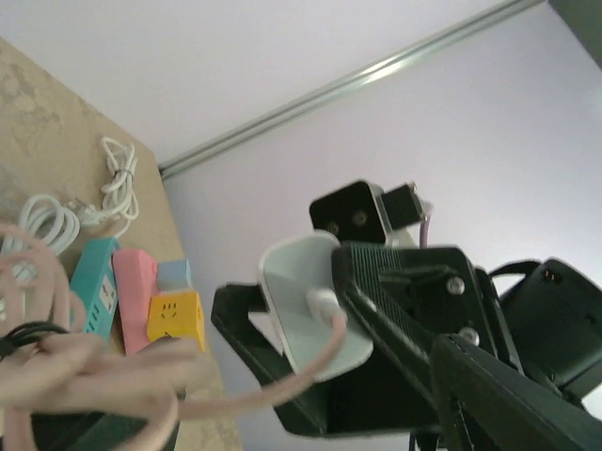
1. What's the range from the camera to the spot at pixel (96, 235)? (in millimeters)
491 mm.
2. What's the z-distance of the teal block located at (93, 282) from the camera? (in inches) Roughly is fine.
15 in.
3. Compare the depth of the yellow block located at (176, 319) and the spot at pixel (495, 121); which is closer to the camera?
The yellow block located at (176, 319).
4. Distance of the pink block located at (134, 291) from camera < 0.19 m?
No.
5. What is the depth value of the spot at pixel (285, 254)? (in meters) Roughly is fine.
0.11 m.
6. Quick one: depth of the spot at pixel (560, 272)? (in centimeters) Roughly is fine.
21 cm.
